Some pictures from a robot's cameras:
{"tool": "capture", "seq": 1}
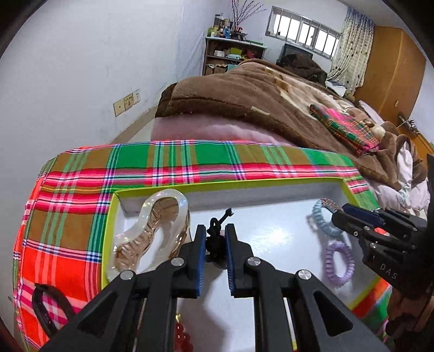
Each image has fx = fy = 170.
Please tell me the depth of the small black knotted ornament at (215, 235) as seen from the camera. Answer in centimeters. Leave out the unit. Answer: 11.7
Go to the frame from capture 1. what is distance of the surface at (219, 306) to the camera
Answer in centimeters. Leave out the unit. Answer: 11.0
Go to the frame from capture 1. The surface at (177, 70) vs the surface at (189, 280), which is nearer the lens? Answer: surface at (189, 280)
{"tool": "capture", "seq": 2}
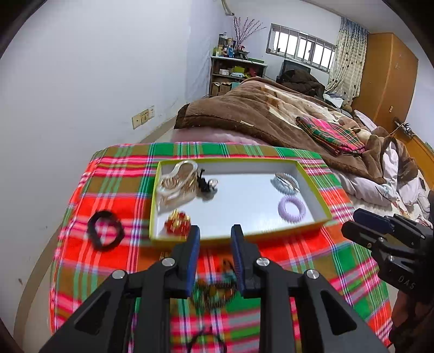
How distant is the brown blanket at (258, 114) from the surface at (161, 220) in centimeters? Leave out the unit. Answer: 48.7
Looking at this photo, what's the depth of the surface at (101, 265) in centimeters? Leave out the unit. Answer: 16.7
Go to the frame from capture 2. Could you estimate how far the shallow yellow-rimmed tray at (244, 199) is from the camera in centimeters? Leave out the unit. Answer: 27.6
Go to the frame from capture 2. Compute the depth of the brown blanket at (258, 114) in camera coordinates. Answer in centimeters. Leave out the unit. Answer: 53.4
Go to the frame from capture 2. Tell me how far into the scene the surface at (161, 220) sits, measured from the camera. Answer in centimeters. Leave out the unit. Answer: 23.0
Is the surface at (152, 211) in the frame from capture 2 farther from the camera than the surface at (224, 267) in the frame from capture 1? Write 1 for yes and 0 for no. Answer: 1
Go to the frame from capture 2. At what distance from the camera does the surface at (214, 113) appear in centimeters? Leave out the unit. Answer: 47.1
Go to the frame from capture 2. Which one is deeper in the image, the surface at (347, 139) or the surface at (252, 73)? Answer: surface at (252, 73)
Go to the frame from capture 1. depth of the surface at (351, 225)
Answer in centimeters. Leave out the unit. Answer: 12.5
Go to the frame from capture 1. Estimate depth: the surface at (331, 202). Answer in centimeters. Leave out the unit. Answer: 17.9
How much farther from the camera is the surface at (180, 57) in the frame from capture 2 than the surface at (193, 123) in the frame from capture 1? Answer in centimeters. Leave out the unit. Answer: 84.4
